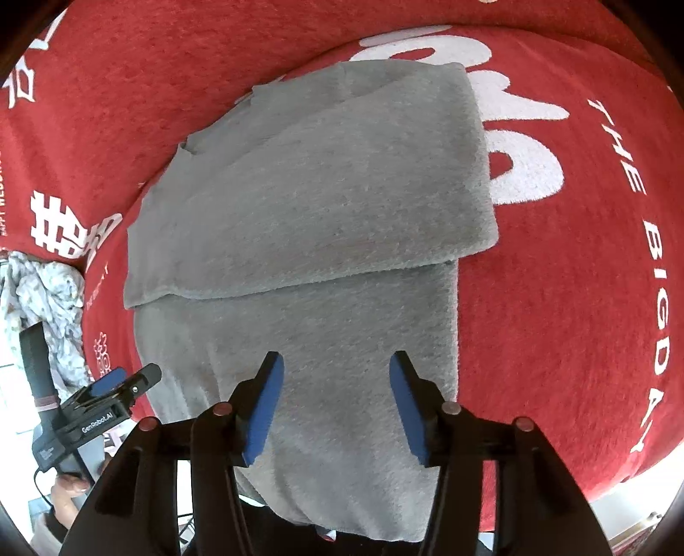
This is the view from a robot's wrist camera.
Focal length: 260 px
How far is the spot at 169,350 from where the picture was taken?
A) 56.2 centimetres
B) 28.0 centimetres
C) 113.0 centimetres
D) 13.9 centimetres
B
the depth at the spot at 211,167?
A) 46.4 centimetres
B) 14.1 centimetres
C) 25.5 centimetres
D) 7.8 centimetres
C
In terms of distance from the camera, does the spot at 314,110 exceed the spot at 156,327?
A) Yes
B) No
B
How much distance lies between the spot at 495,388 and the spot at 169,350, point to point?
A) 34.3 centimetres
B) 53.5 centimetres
A
